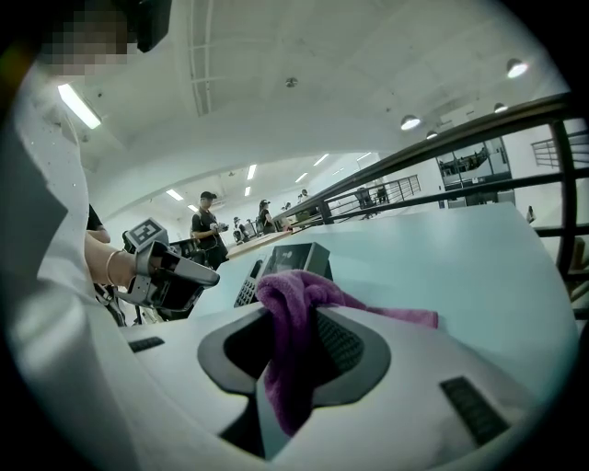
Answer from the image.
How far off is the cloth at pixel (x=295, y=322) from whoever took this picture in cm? 8.2 centimeters
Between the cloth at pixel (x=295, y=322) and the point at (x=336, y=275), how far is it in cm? 22.3 centimeters
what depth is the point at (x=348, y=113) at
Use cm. 290.0 centimeters
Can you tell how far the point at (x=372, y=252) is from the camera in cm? 32.1 centimeters
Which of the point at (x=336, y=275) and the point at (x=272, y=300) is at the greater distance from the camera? the point at (x=336, y=275)
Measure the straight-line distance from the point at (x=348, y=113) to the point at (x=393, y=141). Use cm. 247.2 centimeters
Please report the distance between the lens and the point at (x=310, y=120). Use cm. 270.3 centimeters
